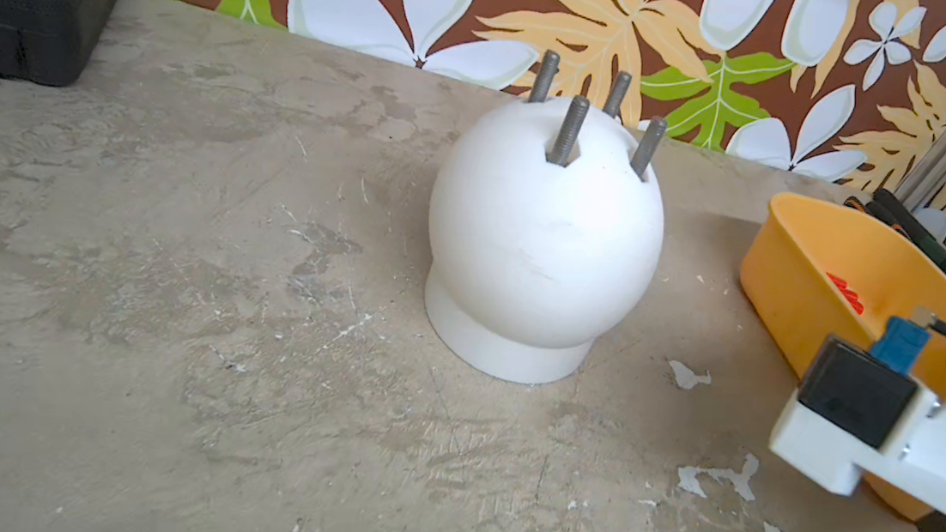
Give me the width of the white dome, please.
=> About 10.9 centimeters.
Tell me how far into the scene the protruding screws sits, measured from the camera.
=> About 24.0 centimeters.
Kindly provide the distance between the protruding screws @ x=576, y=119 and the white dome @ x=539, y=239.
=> About 4.9 centimeters.
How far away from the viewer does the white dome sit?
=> About 24.1 centimeters.
